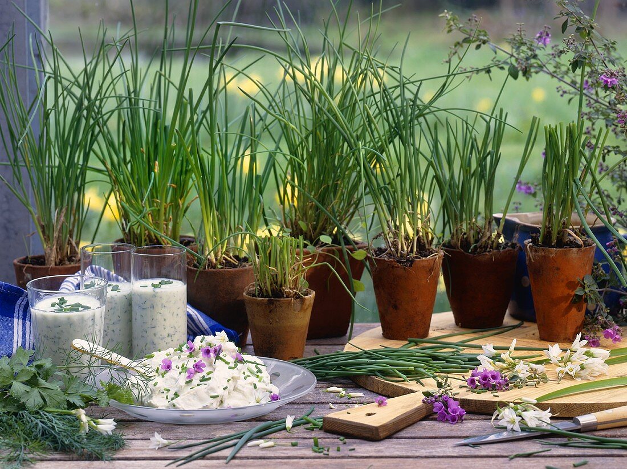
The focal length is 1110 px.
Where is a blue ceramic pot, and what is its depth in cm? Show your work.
Location: (521, 273)
Endpoints: (508, 307), (593, 217)
Span in pixels = √((593 - 508)² + (307 - 217)²) = 124 px
Actual span ≈ 16.8 cm
Depth = focal length · actual span / span in pixels = 1110 · 16.8 / 124 = 150.4 cm
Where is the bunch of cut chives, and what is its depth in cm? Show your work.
Location: (405, 359)
Endpoints: (292, 361), (527, 348)
Span in pixels = √((527 - 292)² + (361 - 348)²) = 235 px
Actual span ≈ 28.0 cm
Depth = focal length · actual span / span in pixels = 1110 · 28.0 / 235 = 132.3 cm
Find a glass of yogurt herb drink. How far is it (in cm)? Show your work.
Location: (117, 290)
Endpoints: (104, 243), (124, 355)
Span in pixels = √((124 - 104)² + (355 - 243)²) = 114 px
Actual span ≈ 13.8 cm
Depth = focal length · actual span / span in pixels = 1110 · 13.8 / 114 = 134.4 cm
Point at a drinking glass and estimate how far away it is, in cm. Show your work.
Location: (158, 298)
Endpoints: (157, 350), (160, 245)
Span in pixels = √((160 - 157)² + (350 - 245)²) = 105 px
Actual span ≈ 12.5 cm
Depth = focal length · actual span / span in pixels = 1110 · 12.5 / 105 = 132.1 cm
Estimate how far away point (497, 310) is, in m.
1.462
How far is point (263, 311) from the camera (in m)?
1.329
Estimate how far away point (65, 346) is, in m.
1.240
